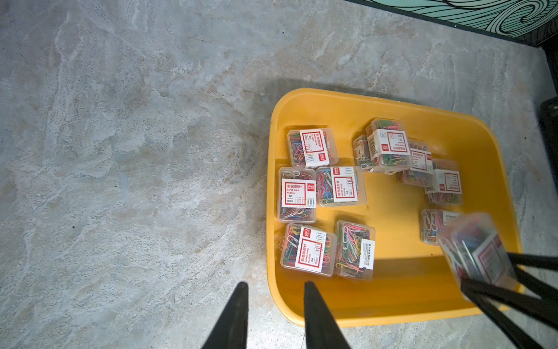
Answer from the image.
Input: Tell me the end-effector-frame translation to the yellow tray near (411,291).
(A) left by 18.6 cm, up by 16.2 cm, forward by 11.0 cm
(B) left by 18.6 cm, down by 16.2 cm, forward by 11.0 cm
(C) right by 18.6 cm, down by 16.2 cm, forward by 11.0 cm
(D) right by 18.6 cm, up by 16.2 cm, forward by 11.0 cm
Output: C
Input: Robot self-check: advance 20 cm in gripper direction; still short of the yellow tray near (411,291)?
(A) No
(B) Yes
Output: A
